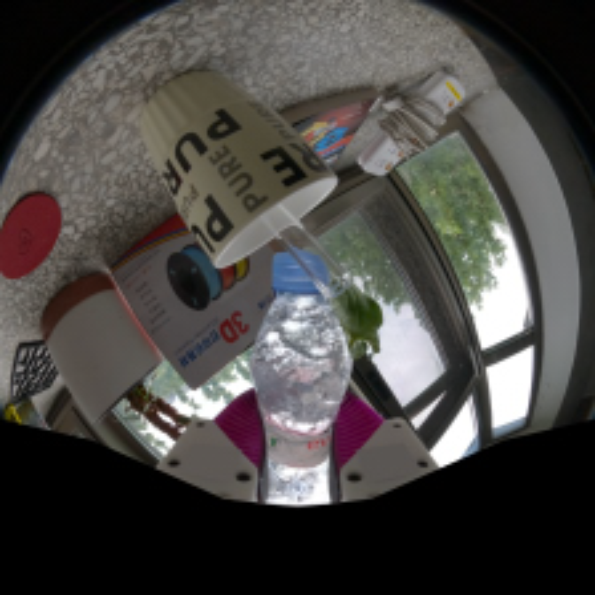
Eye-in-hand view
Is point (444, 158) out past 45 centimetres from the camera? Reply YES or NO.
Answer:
YES.
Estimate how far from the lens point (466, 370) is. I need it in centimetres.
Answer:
90.1 centimetres.
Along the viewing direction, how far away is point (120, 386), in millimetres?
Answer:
181 millimetres.
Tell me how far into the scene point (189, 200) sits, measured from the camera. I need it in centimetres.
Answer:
9.7 centimetres.
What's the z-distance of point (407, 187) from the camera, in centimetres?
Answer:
77.2 centimetres.
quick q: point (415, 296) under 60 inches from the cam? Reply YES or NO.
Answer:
YES.
